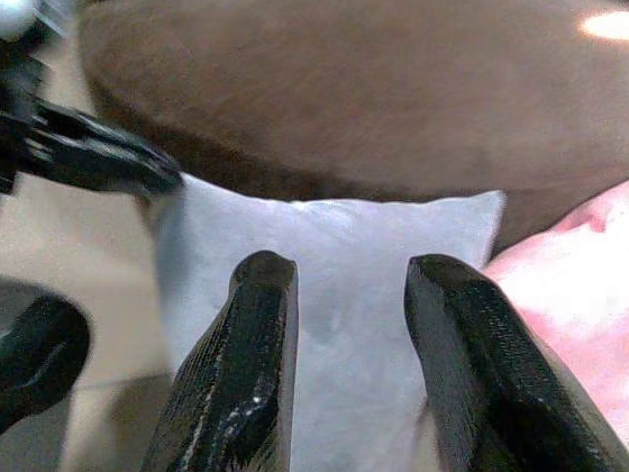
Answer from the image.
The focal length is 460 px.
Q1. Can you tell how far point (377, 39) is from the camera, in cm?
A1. About 39.0 centimeters.

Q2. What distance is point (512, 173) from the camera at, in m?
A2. About 0.377 meters.

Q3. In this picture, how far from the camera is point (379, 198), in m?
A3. About 0.389 meters.

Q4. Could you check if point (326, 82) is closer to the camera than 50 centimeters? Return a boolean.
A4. True

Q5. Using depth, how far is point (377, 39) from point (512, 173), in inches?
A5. About 6.5 inches.

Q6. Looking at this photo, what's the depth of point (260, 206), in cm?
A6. About 34.9 centimeters.

